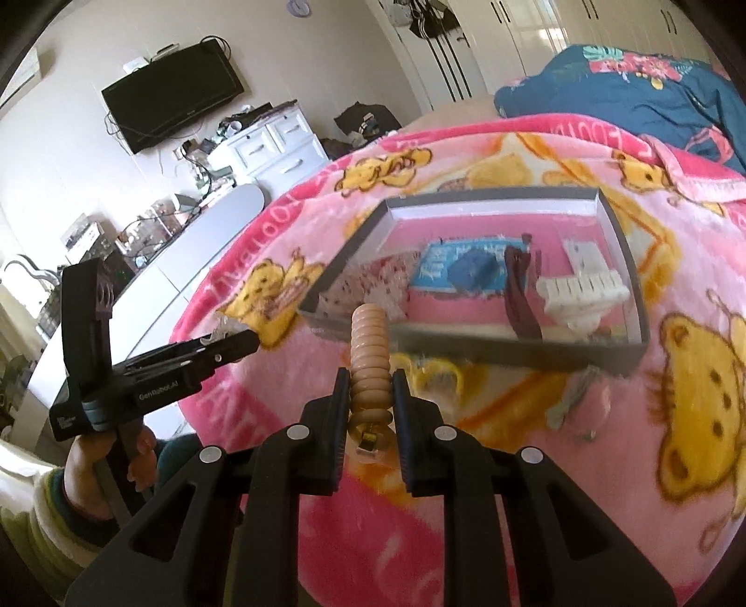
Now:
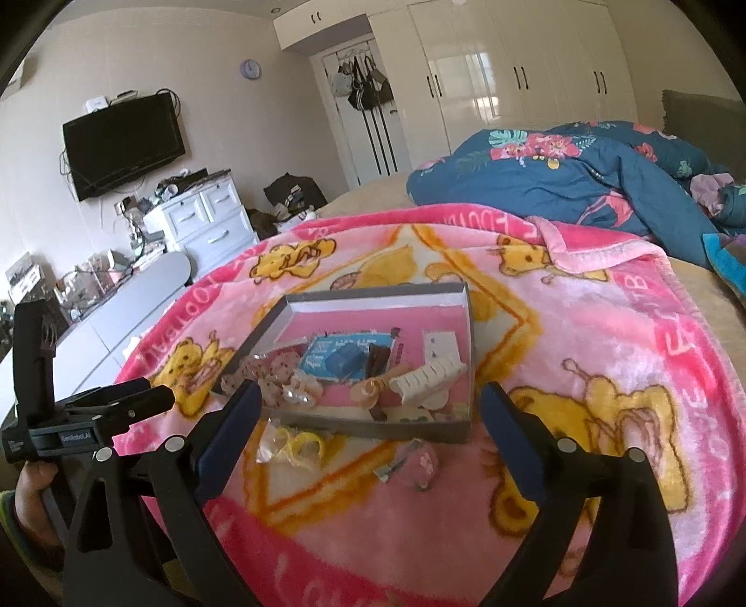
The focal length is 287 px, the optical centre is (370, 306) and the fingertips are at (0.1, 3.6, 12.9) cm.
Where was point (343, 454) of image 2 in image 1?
[485, 389]
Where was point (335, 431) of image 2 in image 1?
[475, 357]
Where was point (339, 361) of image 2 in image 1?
[467, 268]
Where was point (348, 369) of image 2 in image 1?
[479, 278]
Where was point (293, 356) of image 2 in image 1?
[409, 259]
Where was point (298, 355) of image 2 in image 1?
[413, 261]
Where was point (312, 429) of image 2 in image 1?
[445, 356]
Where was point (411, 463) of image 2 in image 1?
[591, 401]
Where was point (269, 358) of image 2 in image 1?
[375, 267]
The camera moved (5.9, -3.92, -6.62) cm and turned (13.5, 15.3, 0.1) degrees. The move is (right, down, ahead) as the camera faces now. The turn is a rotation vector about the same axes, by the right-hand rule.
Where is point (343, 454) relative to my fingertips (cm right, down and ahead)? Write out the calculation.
Same point in image 1: (485, 389)
Lens distortion: too large to triangulate
Depth by eye ≈ 25.1 cm
Right of the camera ≈ -2.7 cm
Down from the camera ≈ 14.2 cm
Offset = (right, down, depth) - fingertips = (-2.7, 14.2, 25.1) - (0.1, 3.6, 12.9) = (-2.8, 10.6, 12.2) cm
Would the fingertips close on that exact spot? no
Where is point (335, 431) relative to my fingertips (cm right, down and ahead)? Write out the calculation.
Same point in image 1: (475, 357)
Lens distortion: too large to triangulate
Depth by eye ≈ 26.6 cm
Right of the camera ≈ -3.6 cm
Down from the camera ≈ 12.4 cm
Offset = (right, down, depth) - fingertips = (-3.6, 12.4, 26.6) - (0.1, 3.6, 12.9) = (-3.7, 8.8, 13.7) cm
Would the fingertips close on that exact spot? no
